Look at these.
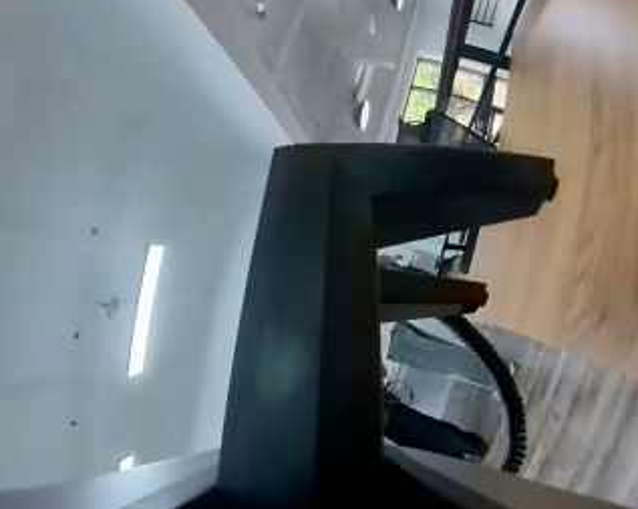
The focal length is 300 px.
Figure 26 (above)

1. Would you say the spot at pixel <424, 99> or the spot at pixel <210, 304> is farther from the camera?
The spot at pixel <424, 99>.
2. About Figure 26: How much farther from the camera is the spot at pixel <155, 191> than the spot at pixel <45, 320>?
About 0.75 m.
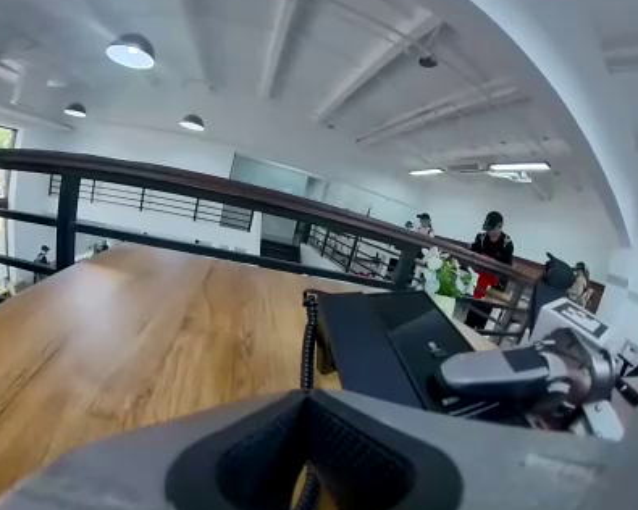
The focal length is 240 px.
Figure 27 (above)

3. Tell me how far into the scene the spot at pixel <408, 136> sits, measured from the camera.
About 5.02 m.
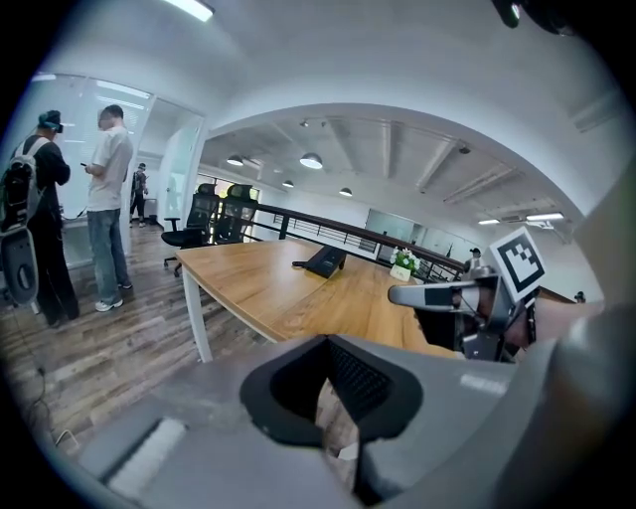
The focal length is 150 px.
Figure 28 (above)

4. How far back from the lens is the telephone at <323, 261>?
About 0.67 m.
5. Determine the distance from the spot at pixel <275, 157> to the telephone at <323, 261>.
About 5.61 m.
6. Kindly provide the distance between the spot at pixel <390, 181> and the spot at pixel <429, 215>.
About 1.87 m.
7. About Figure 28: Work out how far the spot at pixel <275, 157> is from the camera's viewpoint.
About 4.66 m.
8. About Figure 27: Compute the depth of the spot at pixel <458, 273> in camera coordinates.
About 0.62 m.
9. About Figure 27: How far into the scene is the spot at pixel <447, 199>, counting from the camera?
About 5.64 m.
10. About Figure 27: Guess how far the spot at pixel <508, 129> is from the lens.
About 3.44 m.
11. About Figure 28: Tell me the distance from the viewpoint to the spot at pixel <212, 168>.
About 3.64 m.
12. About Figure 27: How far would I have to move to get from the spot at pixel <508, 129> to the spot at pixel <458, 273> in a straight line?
About 4.58 m.
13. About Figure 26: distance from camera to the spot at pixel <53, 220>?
About 2.30 m.
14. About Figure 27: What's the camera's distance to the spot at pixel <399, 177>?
About 5.77 m.
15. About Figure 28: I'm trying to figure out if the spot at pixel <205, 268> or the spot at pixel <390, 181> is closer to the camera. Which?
The spot at pixel <205, 268>.
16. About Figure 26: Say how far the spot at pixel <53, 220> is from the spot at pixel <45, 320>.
About 0.97 m.
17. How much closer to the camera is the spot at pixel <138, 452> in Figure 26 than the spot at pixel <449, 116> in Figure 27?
0.62 m.
